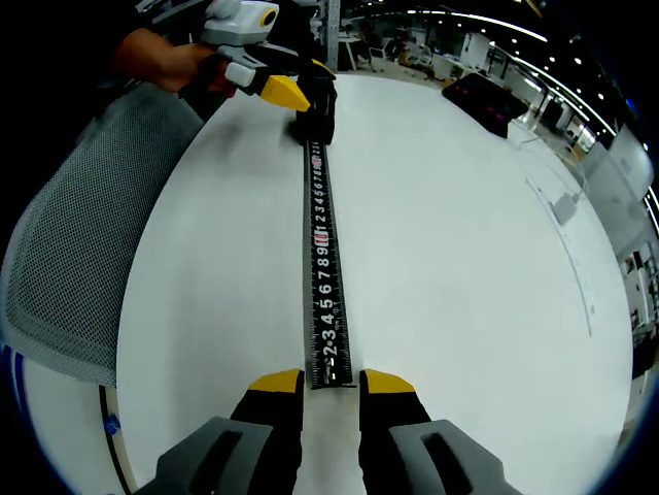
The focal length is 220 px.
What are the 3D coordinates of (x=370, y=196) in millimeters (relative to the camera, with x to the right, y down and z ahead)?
(37, -64, 199)

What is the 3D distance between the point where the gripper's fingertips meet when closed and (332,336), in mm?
18

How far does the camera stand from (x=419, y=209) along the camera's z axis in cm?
19.5

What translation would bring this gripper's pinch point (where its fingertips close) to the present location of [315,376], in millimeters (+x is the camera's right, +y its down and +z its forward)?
(-13, 5, -10)

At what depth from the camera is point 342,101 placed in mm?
305

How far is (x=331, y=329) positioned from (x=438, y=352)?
0.082 m

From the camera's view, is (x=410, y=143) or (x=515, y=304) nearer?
(x=515, y=304)

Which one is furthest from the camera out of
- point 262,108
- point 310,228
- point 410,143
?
point 262,108

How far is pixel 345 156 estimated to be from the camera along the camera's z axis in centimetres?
22.7

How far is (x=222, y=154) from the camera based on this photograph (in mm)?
235

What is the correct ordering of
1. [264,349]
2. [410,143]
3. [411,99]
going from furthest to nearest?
[411,99] > [410,143] > [264,349]

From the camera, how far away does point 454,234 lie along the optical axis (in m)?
0.184

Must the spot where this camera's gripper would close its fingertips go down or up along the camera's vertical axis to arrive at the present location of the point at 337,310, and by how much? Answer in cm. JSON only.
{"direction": "up", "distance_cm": 3.1}

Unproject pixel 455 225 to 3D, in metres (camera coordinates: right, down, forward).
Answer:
(0.123, -0.038, 0.189)

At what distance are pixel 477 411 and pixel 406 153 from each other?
11.21 inches

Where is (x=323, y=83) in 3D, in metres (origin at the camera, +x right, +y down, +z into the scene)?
(-0.008, -0.202, 0.184)

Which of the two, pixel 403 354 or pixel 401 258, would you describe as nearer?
pixel 403 354

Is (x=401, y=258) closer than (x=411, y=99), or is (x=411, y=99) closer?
(x=401, y=258)

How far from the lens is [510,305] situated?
6.03 inches

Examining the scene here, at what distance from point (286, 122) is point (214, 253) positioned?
224 millimetres

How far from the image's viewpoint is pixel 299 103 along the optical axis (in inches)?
5.87

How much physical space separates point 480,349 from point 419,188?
168 millimetres

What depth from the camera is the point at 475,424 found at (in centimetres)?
10.9

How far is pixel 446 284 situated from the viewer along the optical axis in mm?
162

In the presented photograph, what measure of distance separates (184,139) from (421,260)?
1.290ft

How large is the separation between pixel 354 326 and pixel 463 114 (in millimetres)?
517

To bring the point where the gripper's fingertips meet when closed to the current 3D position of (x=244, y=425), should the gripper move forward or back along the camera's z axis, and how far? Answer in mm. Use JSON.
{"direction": "back", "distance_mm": 71}
